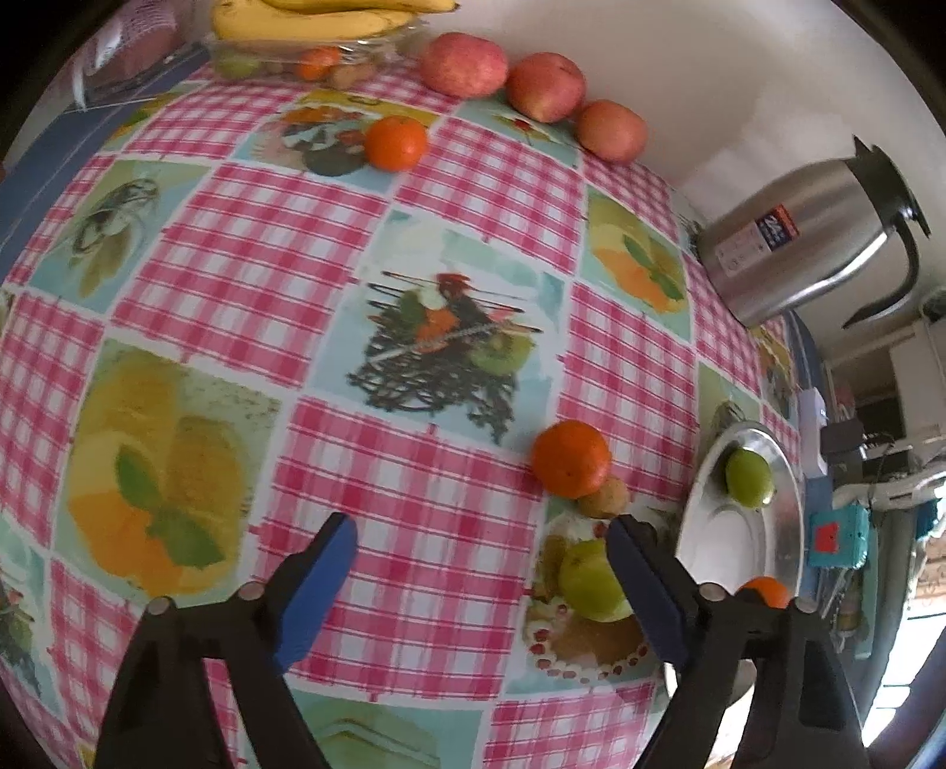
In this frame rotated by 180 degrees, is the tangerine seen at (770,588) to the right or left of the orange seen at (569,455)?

Left

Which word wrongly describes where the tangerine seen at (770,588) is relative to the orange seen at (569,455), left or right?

Left

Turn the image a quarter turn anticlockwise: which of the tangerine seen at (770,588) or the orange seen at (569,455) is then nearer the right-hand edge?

The tangerine

